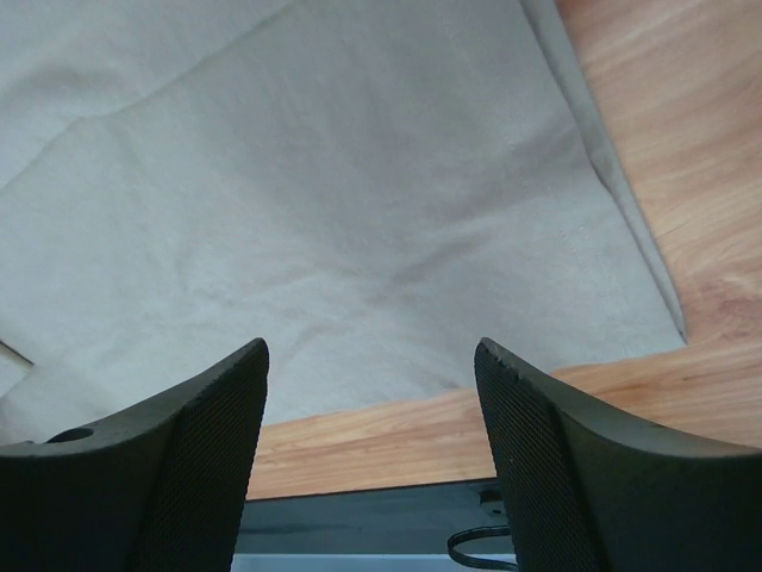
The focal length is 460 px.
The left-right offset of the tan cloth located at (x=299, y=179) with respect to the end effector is 3.1 cm left.
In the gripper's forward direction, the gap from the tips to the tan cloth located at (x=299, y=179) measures 7.6 cm.
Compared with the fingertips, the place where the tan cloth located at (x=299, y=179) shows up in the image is higher.
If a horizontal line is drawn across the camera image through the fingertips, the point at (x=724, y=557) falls below it.
